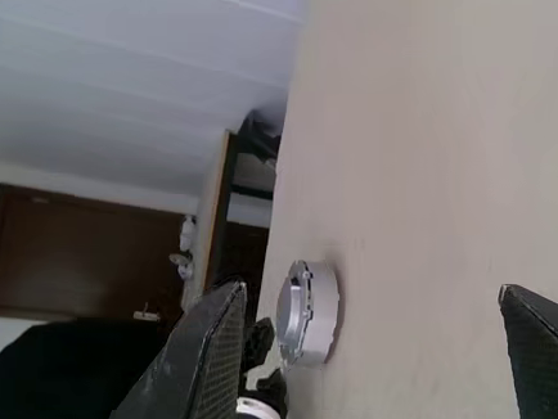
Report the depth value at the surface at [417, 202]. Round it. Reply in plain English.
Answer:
In this image, the depth of the surface at [417, 202] is roughly 31 cm.
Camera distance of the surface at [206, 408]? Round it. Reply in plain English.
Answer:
The estimated depth of the surface at [206, 408] from the camera is 7 cm.
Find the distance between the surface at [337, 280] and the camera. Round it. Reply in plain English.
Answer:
The surface at [337, 280] lies at roughly 42 cm from the camera.
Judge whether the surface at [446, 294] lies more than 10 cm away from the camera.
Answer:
Yes.
